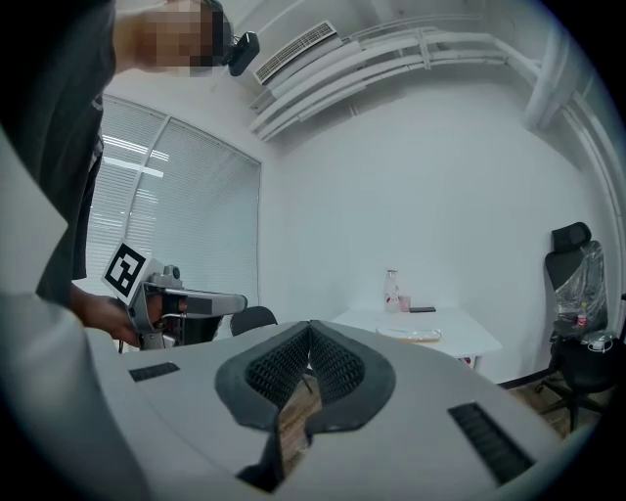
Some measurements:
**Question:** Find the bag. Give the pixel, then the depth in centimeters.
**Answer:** (408,334), 51 cm

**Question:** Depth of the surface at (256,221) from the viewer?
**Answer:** 146 cm

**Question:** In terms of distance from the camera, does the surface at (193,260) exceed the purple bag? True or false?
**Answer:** not in view

